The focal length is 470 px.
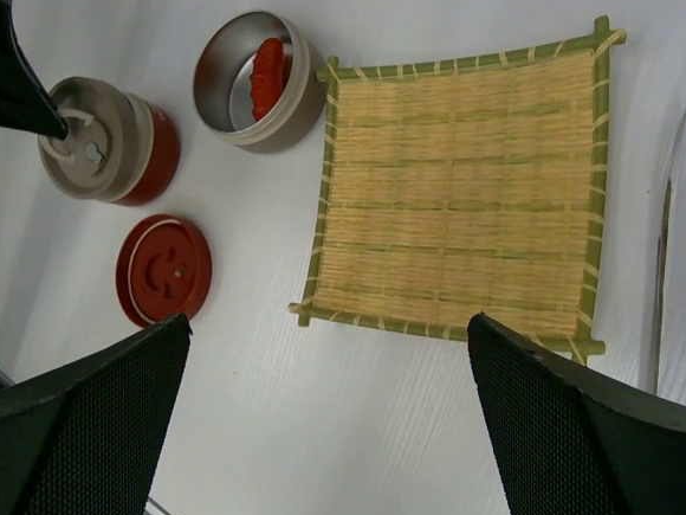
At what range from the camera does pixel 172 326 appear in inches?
5.36

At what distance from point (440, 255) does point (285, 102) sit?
0.172 m

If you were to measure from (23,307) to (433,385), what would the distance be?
534mm

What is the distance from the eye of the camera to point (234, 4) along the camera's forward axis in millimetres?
477

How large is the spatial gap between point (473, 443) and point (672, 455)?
0.289 metres

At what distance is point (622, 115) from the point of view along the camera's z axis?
1.008ft

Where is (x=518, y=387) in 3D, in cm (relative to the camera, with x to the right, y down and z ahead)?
(4.3, 3.2, 11.3)

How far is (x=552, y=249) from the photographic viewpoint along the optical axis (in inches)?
12.28

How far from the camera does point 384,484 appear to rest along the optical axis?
35.1 centimetres

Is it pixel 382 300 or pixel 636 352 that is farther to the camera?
pixel 382 300

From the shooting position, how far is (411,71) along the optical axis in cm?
36.9

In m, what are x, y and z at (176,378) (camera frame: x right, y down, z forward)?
(-0.050, 0.037, 0.139)

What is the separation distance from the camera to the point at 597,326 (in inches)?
11.85

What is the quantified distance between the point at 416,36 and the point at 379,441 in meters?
0.326

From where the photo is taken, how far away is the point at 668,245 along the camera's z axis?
289 millimetres

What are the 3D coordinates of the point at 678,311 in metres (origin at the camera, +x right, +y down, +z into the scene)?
(0.206, 0.033, 0.283)

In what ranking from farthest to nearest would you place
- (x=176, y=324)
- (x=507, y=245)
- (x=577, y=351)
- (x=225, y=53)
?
(x=225, y=53)
(x=507, y=245)
(x=577, y=351)
(x=176, y=324)

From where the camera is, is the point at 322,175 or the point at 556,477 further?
the point at 322,175

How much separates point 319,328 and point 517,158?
0.666 feet

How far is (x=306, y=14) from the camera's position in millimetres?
434

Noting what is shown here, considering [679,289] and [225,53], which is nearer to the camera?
[679,289]

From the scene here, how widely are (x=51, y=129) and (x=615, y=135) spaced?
1.510ft

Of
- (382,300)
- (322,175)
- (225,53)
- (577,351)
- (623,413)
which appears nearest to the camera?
(623,413)
